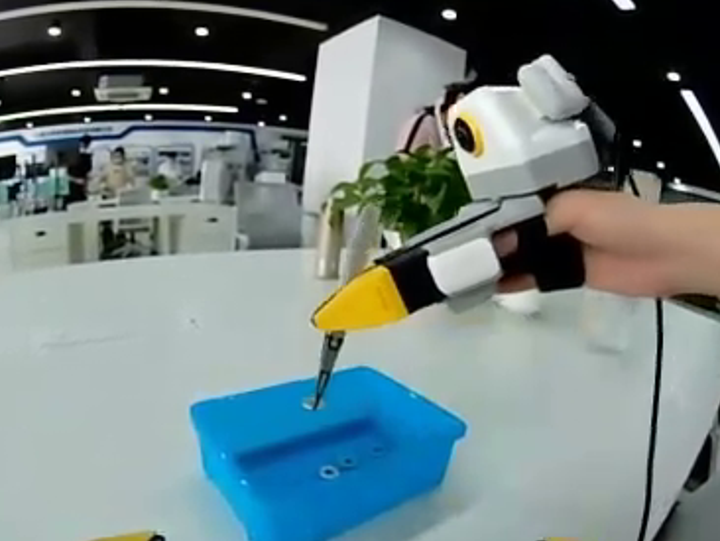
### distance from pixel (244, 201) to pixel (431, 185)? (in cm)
Approx. 209.7 centimeters

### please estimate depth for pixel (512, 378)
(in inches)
Approx. 19.6 inches

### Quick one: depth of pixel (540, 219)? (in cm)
Approx. 20.0 centimeters

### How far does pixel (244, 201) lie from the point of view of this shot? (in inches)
Approx. 103.0 inches

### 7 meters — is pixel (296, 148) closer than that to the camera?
Yes

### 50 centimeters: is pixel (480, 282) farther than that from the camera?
No

